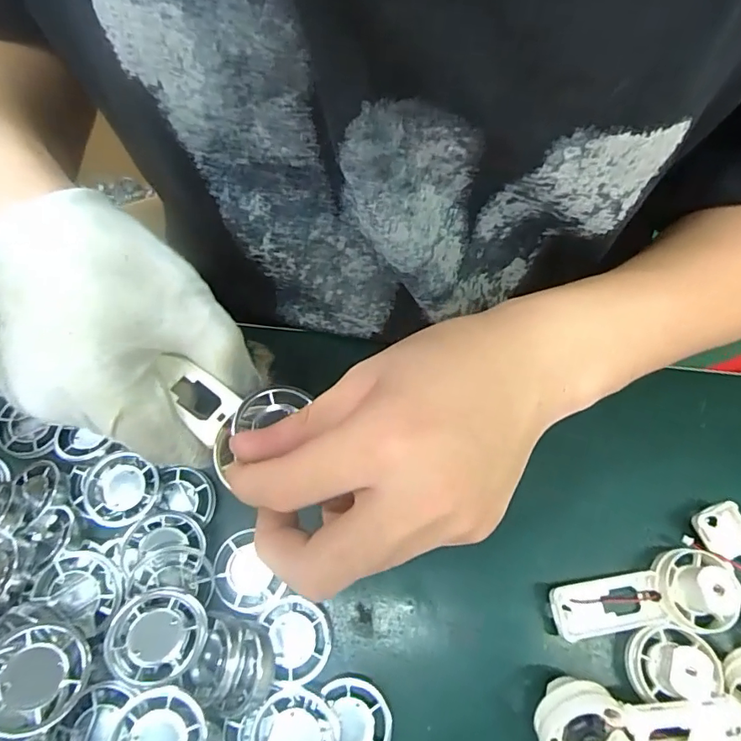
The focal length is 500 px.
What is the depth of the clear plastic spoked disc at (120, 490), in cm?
26.2
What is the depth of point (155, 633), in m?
0.217
